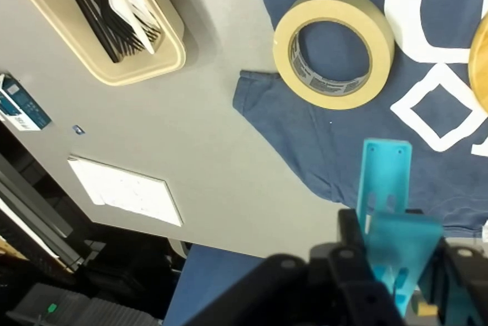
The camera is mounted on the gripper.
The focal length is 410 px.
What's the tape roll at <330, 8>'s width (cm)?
11.1 cm
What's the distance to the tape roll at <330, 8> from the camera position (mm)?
346 mm
